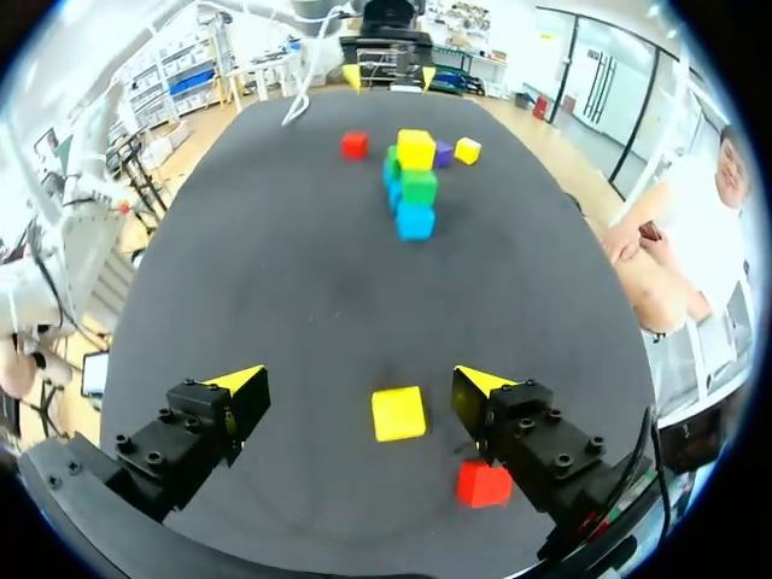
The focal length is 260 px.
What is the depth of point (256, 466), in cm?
13.8
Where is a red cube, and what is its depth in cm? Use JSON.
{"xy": [355, 141], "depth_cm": 32.6}
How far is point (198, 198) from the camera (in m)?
0.30
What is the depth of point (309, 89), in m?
2.85
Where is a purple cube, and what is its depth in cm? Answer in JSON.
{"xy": [443, 156], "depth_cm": 32.5}
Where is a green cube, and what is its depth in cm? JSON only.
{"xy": [419, 183], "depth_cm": 22.3}
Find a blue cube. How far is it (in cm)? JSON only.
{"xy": [414, 217], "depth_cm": 23.9}
